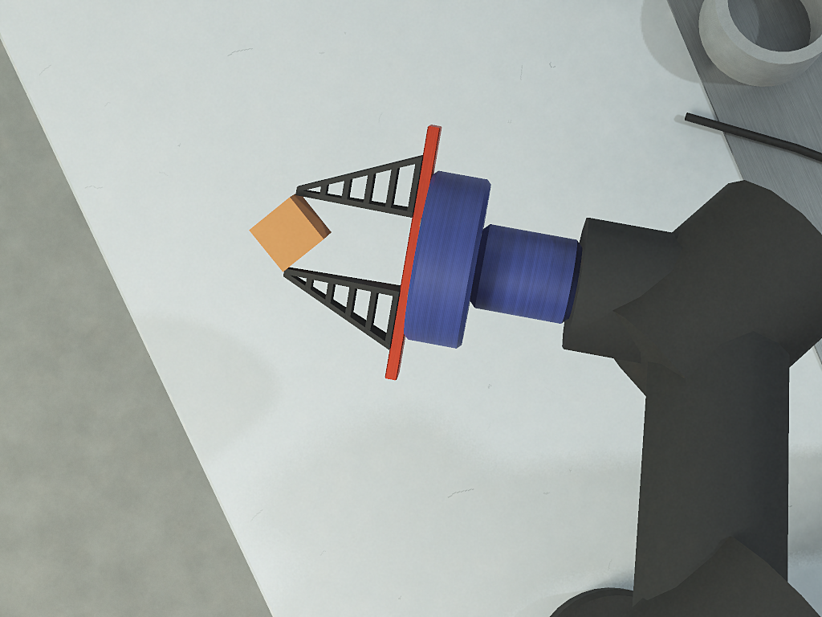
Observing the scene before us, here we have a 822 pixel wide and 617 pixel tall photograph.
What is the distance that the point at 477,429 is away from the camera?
0.938m

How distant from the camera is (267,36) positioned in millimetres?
983

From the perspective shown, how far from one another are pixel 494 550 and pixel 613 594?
0.089 metres

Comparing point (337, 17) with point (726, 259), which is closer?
point (726, 259)

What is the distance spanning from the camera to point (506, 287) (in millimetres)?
618

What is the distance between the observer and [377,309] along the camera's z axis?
95.0 centimetres

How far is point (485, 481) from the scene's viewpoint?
36.68 inches

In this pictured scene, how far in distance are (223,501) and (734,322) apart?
0.453 meters

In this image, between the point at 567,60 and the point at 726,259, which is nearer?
the point at 726,259

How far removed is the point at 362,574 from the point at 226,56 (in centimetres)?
39.0

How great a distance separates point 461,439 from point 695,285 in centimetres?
36.9

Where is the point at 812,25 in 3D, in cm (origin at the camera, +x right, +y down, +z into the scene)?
(30.1, -21.2, 98.9)

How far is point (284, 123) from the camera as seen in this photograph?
3.190 ft

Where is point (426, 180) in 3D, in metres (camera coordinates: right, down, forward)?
(0.007, -0.061, 0.625)

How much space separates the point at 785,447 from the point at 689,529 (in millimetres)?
66

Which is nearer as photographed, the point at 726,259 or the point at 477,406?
the point at 726,259

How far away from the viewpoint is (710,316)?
589mm

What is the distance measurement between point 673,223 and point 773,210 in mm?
366

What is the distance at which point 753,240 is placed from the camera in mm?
598

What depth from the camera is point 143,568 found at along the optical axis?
1592 millimetres

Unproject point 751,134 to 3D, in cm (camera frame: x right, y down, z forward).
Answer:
(25.1, -12.8, 97.2)
